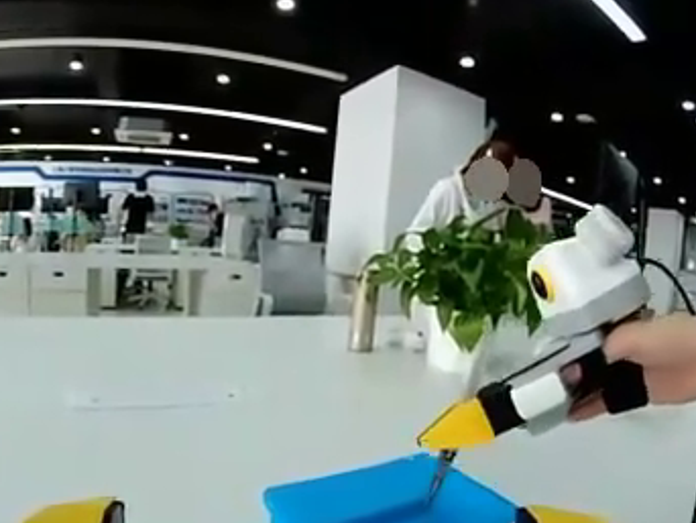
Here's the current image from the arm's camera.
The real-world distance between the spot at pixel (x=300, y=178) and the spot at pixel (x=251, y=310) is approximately 112.1 inches.
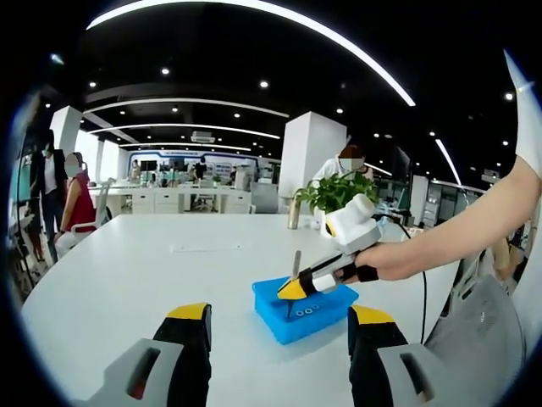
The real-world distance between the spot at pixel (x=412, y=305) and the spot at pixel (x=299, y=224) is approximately 31.9 inches.
